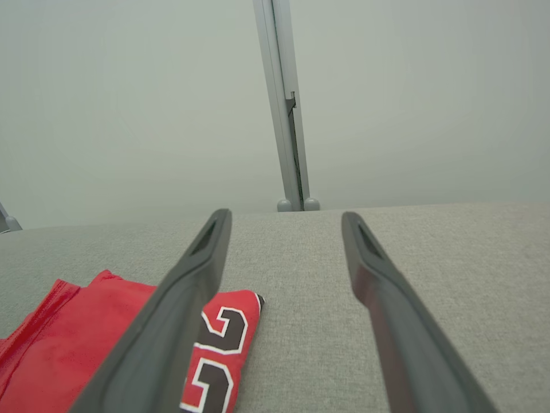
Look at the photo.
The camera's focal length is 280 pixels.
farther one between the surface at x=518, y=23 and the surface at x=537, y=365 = surface at x=518, y=23
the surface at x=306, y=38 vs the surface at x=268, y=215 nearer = surface at x=268, y=215
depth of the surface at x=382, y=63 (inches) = 21.0
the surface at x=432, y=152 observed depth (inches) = 23.4
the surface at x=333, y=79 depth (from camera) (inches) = 22.3
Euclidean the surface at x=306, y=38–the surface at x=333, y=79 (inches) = 3.7
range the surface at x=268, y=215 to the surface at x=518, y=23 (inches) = 22.1
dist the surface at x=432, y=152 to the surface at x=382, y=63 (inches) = 8.7
